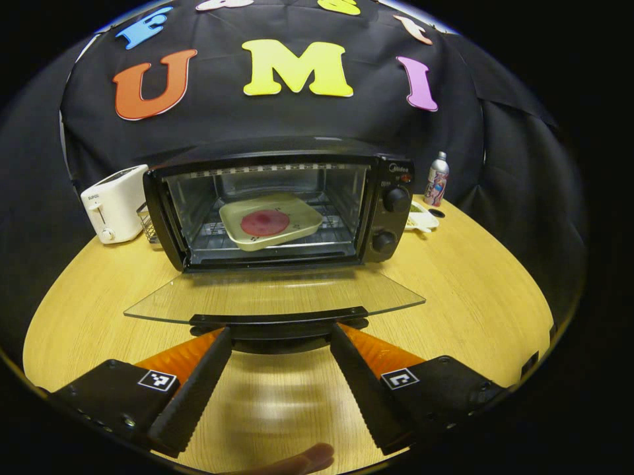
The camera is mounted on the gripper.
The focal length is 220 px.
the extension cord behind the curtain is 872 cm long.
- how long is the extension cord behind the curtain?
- 872 cm
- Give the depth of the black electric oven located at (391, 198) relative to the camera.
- Approximately 23.3cm.
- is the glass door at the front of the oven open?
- yes, the door is folded down.
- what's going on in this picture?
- a gripper with two jaws faces an open black countertop oven holding a pale tray with a round reddish thing on it, on a wooden surface with a white toaster and a bottle nearby and colourful letters on a dark cloth behind.
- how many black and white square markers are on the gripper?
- there are two markers, one on each side.
